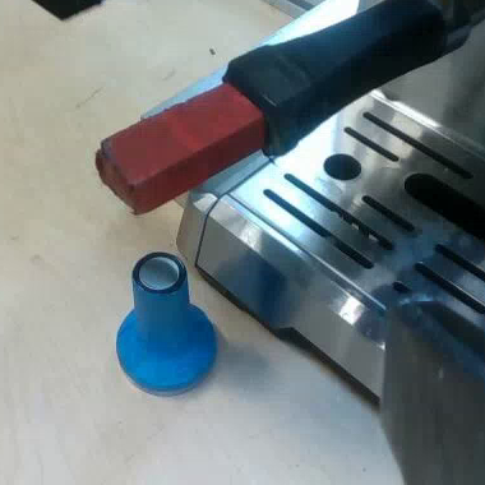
> If the image were flipped top to bottom before planning, on which side, left or right, would the espresso machine at (417, 194) appear?
Right.
> Does a rightward nudge carry the blue tamper away from the centre or toward the centre of the image?
Toward the centre.
